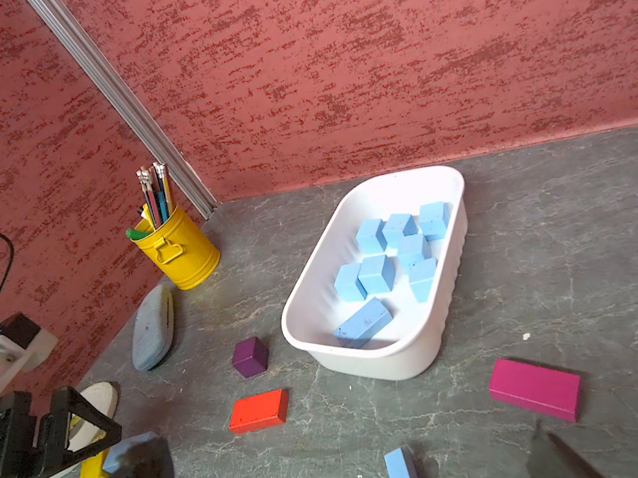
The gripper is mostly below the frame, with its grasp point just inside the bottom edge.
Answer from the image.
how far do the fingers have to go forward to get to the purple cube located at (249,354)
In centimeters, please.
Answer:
~27.6 cm
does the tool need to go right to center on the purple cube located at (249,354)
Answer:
No
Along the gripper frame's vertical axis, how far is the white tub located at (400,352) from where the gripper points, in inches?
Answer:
5.0 in down
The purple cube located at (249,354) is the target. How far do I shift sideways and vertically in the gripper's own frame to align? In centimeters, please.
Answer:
11.4 cm left and 21.2 cm down
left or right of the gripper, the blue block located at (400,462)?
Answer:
Right
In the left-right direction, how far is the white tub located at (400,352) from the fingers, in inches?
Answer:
1.7 in right
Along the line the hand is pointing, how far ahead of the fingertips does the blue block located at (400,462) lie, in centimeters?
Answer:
~12.3 cm
